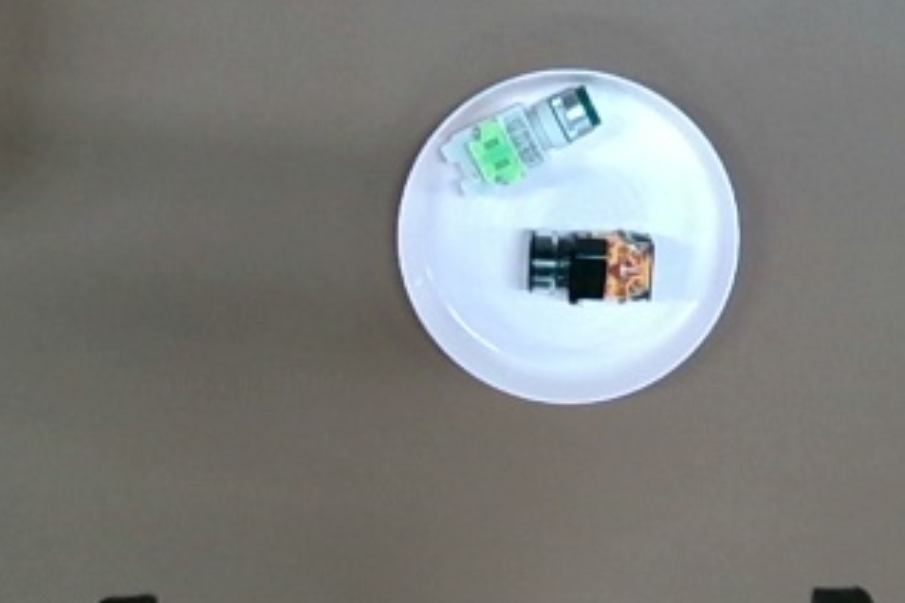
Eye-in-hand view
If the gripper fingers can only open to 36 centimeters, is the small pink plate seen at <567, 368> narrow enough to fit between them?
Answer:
Yes
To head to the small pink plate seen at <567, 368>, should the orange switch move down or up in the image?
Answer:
down
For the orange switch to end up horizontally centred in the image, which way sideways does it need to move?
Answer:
left
